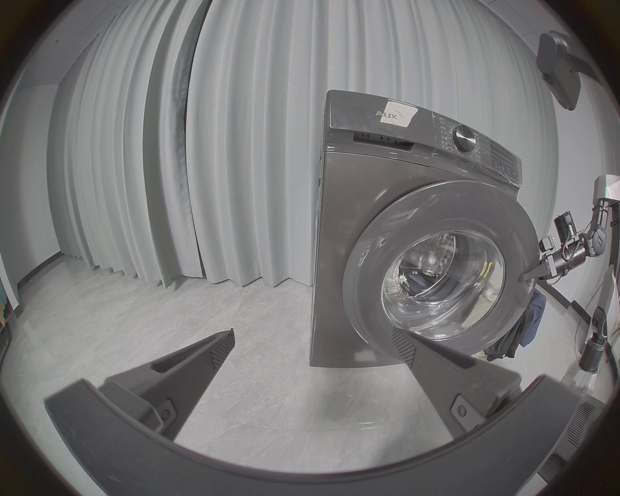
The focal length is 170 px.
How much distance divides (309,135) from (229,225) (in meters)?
0.62

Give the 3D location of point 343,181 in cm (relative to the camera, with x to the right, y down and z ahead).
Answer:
(6.4, -12.5, 30.2)

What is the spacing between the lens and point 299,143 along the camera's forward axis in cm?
73.1

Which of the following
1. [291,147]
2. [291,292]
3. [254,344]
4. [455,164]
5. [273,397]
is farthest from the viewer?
[291,292]

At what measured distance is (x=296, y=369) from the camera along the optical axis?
566mm

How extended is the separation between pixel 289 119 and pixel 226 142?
327mm

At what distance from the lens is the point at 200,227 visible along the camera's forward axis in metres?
0.86

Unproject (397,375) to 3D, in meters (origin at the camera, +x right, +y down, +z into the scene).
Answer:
(0.354, 0.513, 0.527)

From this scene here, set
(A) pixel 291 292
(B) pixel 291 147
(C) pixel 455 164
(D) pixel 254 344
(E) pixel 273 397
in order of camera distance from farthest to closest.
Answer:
(A) pixel 291 292, (B) pixel 291 147, (D) pixel 254 344, (E) pixel 273 397, (C) pixel 455 164

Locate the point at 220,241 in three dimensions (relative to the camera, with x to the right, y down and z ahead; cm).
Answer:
(-54.1, -3.7, 95.1)

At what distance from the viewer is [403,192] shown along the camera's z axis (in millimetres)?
301

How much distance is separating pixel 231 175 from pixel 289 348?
0.86 m

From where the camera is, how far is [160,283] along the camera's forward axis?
0.95m

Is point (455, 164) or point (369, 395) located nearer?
point (455, 164)

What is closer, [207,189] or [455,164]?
[455,164]

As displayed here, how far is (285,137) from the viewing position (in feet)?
2.47

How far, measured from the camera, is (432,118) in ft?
0.77

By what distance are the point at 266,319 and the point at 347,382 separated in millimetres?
476

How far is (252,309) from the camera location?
0.86 meters

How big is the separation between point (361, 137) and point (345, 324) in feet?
1.51

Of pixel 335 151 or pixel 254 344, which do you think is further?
pixel 254 344

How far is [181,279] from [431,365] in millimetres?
1392

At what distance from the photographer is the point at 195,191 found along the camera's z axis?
0.77 m
